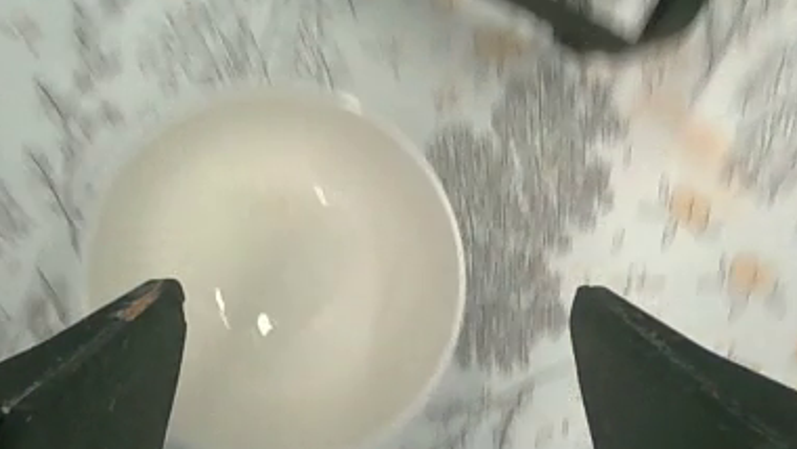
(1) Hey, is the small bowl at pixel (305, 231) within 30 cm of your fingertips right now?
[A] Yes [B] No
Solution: A
